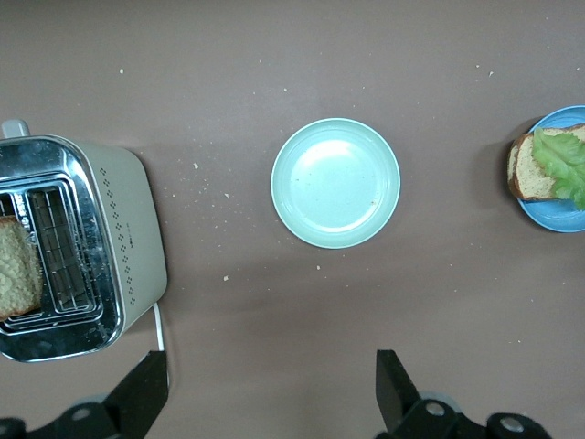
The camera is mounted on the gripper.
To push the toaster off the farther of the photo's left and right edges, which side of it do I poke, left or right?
left
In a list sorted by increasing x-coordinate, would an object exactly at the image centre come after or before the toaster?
after
